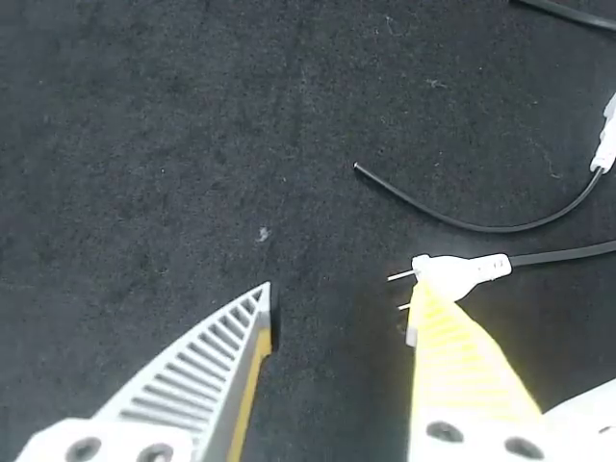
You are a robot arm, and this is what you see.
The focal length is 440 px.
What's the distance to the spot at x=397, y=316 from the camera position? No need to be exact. 18 cm
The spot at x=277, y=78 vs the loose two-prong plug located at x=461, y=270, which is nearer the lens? the loose two-prong plug located at x=461, y=270
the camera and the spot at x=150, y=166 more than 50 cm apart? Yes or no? no
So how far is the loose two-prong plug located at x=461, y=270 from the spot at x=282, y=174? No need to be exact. 9 cm
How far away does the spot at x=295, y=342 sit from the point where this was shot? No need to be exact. 18 cm
